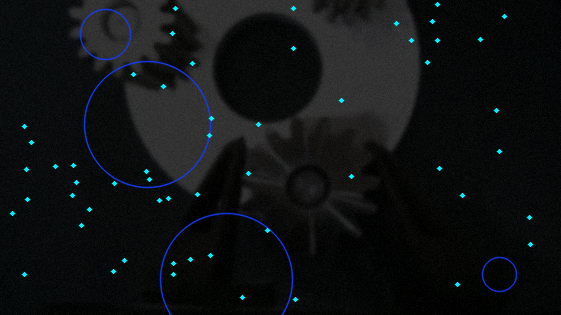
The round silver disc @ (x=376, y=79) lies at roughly 13.2 cm from the camera.
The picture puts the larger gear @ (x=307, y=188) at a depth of 10.0 cm.
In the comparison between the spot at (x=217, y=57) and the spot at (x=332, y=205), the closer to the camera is the spot at (x=332, y=205).
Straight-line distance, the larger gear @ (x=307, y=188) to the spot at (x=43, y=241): 14.6 cm.
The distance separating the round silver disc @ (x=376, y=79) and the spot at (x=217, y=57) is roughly 7.7 cm.
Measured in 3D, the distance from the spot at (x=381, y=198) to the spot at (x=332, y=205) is 1.9 cm.
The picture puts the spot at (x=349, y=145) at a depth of 10.3 cm.
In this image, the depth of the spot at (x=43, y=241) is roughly 14.8 cm.
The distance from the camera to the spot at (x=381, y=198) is 10.1 cm.
